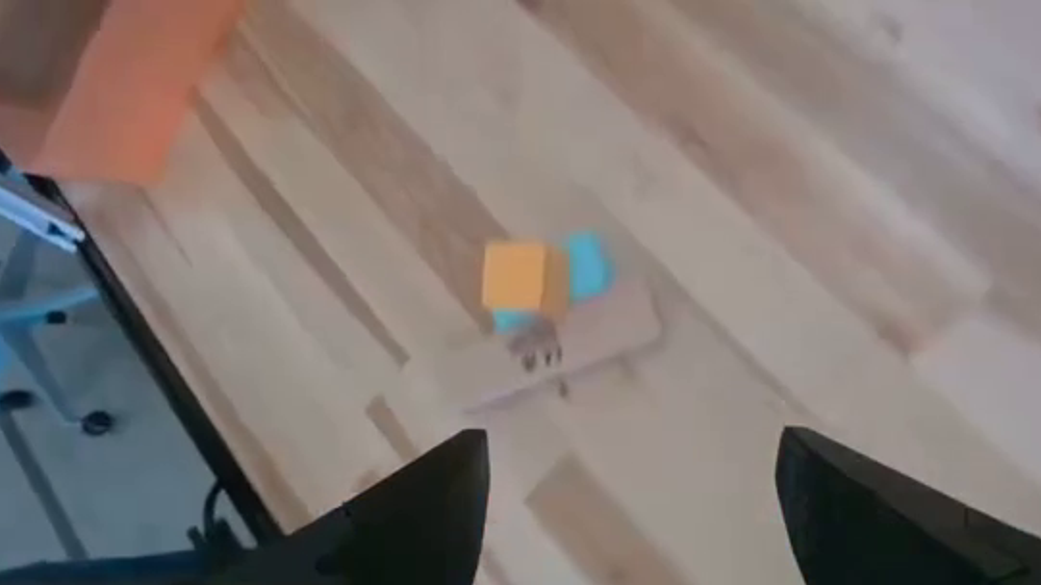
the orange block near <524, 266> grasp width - 3.9 centimeters
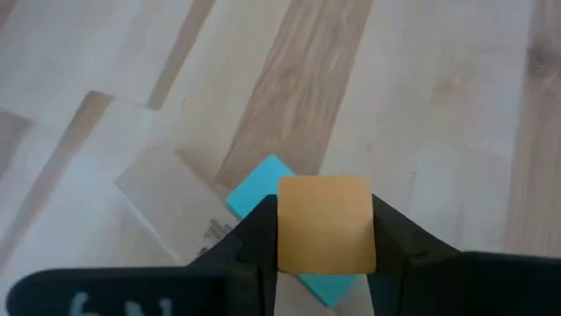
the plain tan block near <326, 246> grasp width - 2.8 centimeters
